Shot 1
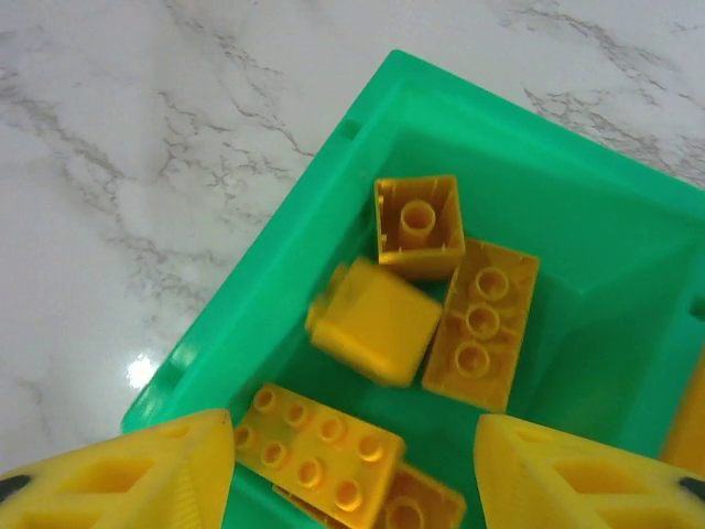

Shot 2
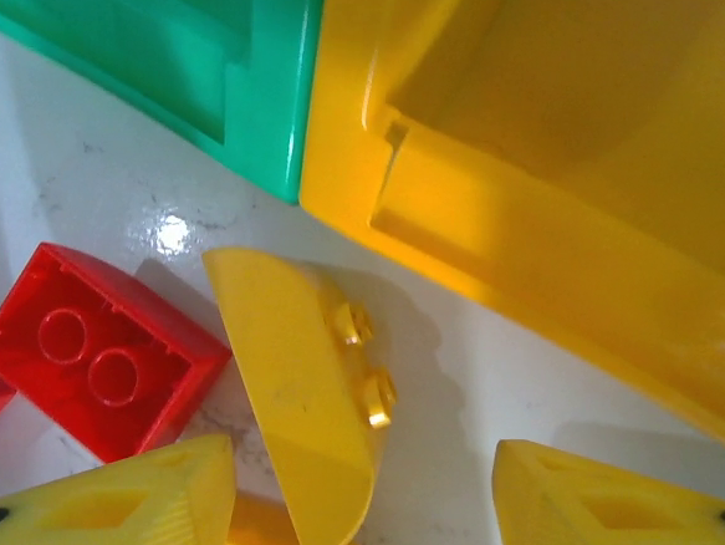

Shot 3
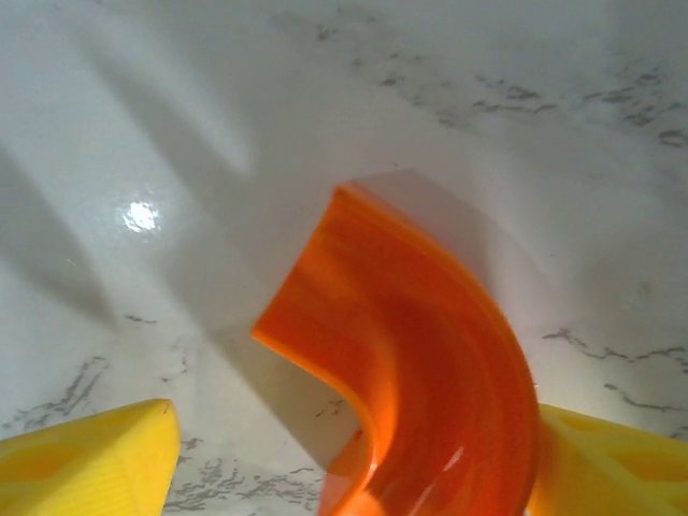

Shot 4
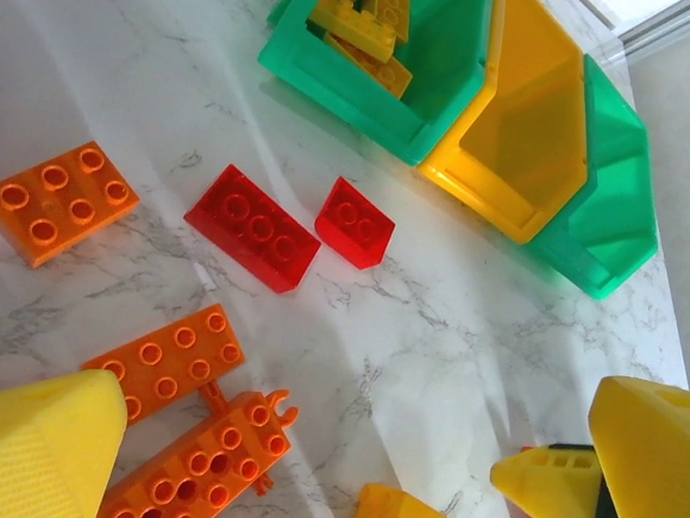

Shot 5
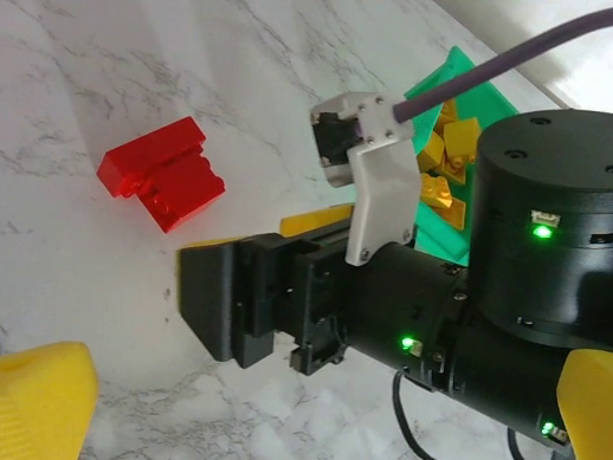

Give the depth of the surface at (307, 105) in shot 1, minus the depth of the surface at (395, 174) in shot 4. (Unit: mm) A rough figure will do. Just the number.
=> -102
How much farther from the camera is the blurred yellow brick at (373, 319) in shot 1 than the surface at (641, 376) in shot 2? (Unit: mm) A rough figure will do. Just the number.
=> 80
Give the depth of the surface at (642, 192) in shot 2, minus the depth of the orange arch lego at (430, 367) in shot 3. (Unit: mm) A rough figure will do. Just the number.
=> 25
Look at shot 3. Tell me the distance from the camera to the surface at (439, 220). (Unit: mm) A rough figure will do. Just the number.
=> 85
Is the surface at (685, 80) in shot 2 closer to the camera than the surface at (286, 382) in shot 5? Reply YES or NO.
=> YES
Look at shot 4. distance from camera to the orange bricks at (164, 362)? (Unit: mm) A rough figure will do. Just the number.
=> 202
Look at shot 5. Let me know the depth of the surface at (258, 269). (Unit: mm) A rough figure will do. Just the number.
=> 195
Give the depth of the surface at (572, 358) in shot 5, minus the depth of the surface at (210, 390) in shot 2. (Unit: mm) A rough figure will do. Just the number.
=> -36
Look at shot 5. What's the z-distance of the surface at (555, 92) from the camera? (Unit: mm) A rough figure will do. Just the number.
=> 727
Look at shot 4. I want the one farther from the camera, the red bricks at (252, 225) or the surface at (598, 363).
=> surface at (598, 363)
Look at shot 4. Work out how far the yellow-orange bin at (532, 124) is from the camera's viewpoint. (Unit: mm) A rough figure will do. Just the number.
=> 403
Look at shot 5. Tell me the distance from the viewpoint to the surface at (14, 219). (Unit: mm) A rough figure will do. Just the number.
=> 260
